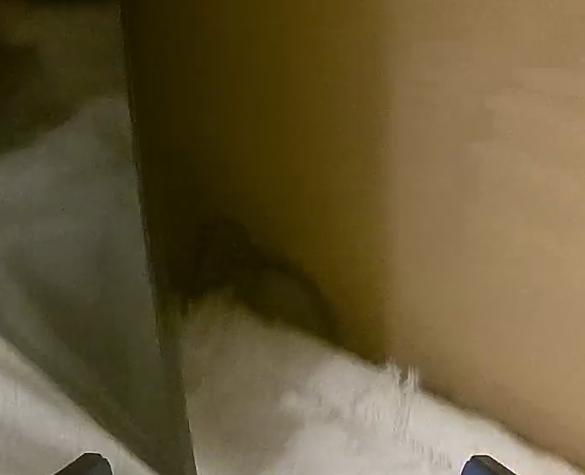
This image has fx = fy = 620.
Along the viewing direction, how far away is the surface at x=89, y=411 (meters)? Just the number.
=> 0.333
Along the viewing direction, how far away is the surface at x=235, y=127 (meters)? Just the number.
=> 0.343
Along the viewing direction, how far away is the surface at x=345, y=240 (meters)? Just the number.
=> 0.334
Along the viewing direction, how far away is the surface at x=571, y=82 (meters)? Just the number.
=> 0.209
Along the viewing direction, how far away is the surface at x=482, y=371 (meters)? Just the number.
=> 0.315
Along the viewing direction, how far away is the surface at x=209, y=453 (meters)? Just the number.
=> 0.358
camera to the surface at x=165, y=2 distance pls
Use meters. Just the number.
=> 0.322
